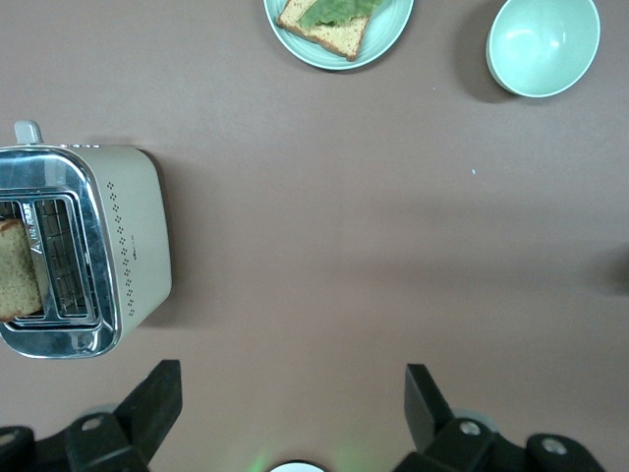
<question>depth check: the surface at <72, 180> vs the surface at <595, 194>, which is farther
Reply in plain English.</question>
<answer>The surface at <595, 194> is the more distant one.</answer>
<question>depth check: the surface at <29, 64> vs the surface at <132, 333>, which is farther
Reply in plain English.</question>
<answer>The surface at <132, 333> is the more distant one.</answer>
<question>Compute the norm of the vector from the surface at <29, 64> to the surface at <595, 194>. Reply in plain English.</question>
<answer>About 85.4 cm apart.</answer>
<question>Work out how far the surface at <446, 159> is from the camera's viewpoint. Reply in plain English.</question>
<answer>Looks like 56.2 cm.</answer>
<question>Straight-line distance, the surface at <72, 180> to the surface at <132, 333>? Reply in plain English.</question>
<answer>Roughly 33.0 cm.</answer>
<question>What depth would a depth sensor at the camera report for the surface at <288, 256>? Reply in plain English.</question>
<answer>About 60.3 cm.</answer>
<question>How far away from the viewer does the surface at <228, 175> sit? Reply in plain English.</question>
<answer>The camera is 57.7 cm from the surface at <228, 175>.</answer>
